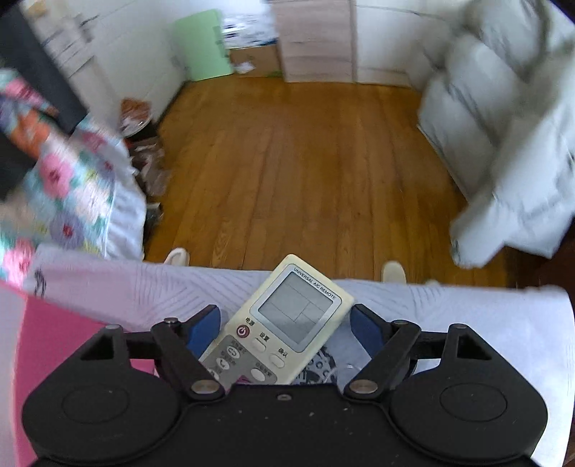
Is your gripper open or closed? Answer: Your gripper is open, with its two jaws apart.
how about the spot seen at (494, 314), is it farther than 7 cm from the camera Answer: Yes.
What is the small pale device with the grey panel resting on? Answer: It is resting on the white surface.
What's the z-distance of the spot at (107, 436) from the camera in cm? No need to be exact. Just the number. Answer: 3
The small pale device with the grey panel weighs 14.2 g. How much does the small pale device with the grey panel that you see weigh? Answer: It weighs 14.2 g.
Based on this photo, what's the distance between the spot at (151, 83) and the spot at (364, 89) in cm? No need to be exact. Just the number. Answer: 144
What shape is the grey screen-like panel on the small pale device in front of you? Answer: Roughly square
